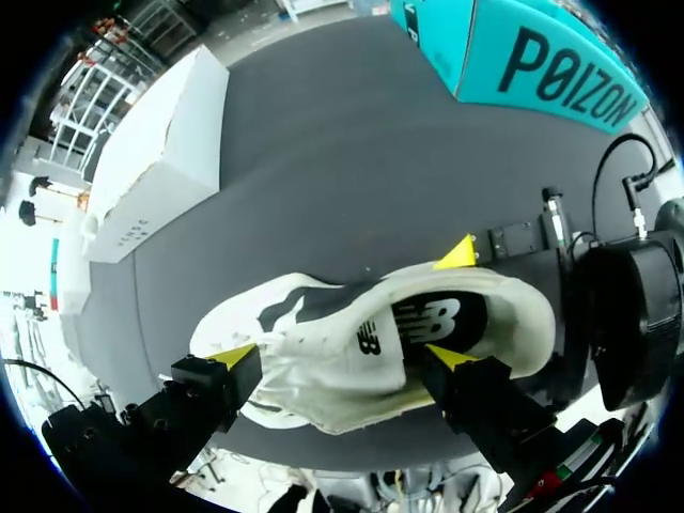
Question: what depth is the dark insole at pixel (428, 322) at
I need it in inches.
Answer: Around 5.9in.

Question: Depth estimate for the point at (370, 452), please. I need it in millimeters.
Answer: Close to 181mm.

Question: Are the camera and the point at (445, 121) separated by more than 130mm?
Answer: yes

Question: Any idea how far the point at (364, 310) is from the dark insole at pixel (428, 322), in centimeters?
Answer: Somewhere around 6.7cm.

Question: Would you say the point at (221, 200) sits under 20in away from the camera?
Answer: yes

